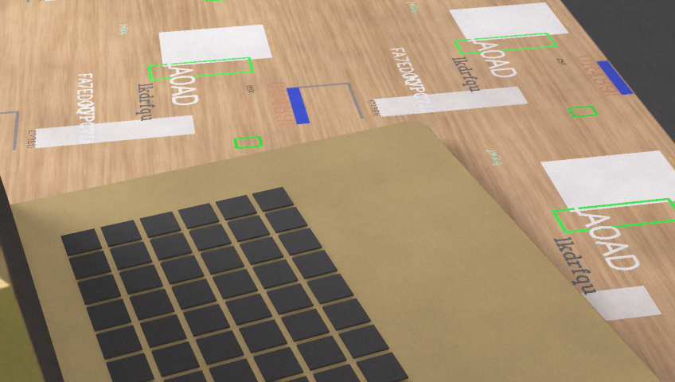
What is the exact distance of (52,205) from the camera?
0.58 metres

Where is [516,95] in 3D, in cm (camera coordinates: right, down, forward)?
(10.5, -5.6, 69.3)

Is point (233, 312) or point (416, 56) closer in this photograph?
point (233, 312)

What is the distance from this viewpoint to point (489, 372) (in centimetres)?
47.7

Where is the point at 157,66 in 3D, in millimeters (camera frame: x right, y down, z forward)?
(-111, -77, 723)

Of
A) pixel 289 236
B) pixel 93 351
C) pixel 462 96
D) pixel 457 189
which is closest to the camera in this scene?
pixel 93 351

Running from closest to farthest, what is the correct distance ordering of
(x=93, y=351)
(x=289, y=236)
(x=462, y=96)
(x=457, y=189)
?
(x=93, y=351)
(x=289, y=236)
(x=457, y=189)
(x=462, y=96)

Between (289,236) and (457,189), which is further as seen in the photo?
(457,189)

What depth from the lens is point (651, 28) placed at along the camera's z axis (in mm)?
2319

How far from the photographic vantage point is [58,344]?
49.1cm

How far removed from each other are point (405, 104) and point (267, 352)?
0.24 metres

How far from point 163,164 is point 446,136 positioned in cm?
15.6

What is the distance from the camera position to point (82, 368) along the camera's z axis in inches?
18.87

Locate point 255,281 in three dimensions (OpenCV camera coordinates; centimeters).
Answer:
(-3.7, 4.0, 52.7)

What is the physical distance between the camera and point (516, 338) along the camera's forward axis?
19.46 inches

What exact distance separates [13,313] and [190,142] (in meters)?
0.45

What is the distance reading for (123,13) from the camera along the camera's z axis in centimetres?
78.5

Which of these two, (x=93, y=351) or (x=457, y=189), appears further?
(x=457, y=189)

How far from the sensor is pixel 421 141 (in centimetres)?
62.6

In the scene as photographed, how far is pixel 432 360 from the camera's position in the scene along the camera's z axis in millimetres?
483

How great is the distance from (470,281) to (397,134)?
13.0 centimetres

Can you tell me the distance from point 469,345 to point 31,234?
0.705ft

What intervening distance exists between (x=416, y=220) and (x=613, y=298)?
0.324 feet
